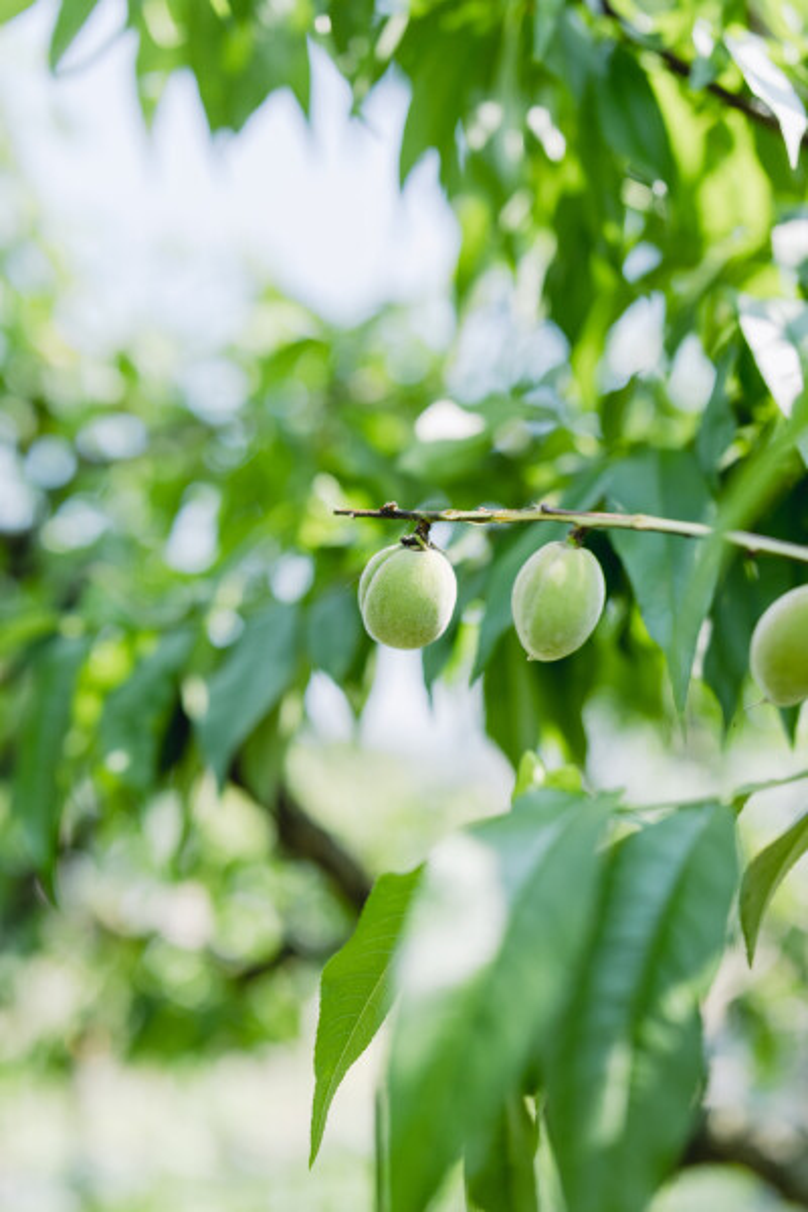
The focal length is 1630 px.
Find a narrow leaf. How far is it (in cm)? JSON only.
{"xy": [483, 978], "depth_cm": 38.7}
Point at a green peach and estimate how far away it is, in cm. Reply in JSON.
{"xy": [558, 600], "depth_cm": 54.0}
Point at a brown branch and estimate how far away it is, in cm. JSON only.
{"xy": [314, 843], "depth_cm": 138.3}
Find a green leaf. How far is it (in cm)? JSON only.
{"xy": [358, 990], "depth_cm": 51.8}
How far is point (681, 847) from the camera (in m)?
0.446
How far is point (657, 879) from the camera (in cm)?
43.5
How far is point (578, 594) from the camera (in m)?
0.541
